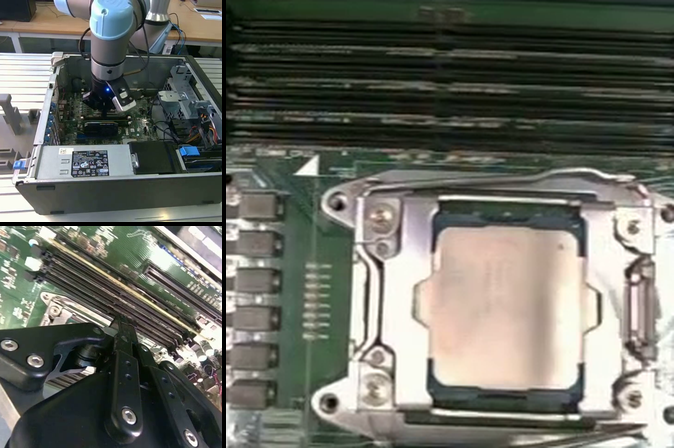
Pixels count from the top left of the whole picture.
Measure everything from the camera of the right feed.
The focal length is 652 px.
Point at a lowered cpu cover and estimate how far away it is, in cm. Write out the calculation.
Location: (385, 308)
Endpoints: (350, 313), (659, 305)
Apparent size = sqrt((659 - 350)^2 + (313 - 305)^2) = 309 px
Real size ≈ 8.4 cm
Depth = focal length * real size / apparent size = 652 * 8.4 / 309 = 17.7 cm
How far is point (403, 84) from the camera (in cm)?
18.7
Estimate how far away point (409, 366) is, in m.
0.17
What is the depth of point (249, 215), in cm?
17.9
